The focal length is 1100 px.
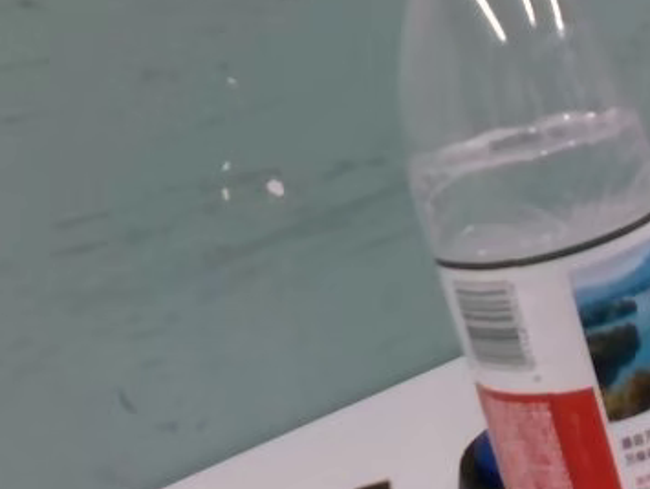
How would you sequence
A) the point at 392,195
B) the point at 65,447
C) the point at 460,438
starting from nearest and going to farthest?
the point at 460,438
the point at 65,447
the point at 392,195

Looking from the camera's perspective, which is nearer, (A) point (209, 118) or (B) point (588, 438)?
(B) point (588, 438)

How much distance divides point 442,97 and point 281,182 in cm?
28.8

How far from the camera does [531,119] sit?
0.275 metres

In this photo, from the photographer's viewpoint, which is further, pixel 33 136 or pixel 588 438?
pixel 33 136

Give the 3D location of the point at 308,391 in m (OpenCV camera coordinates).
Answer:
(-0.009, 0.078, 0.583)

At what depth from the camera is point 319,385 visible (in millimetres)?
585

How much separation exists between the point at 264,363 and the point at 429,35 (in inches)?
12.39

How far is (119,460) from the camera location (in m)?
0.549

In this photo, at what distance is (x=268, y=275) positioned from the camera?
22.40 inches

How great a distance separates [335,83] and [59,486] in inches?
9.63

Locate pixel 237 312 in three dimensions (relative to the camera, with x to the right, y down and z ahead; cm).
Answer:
(-4.5, 3.5, 56.4)

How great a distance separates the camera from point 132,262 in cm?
54.2

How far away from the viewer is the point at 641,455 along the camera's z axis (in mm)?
282

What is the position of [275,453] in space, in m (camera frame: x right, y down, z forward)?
(-0.025, 0.105, 0.555)

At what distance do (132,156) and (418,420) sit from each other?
19.1 centimetres

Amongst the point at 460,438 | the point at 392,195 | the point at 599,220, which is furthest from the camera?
the point at 392,195

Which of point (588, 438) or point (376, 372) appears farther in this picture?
point (376, 372)

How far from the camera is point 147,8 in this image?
1.749 feet

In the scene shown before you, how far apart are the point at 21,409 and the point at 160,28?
0.637 feet

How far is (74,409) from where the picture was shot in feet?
1.768

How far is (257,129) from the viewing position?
22.03 inches

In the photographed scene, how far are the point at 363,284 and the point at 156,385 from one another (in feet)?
0.398
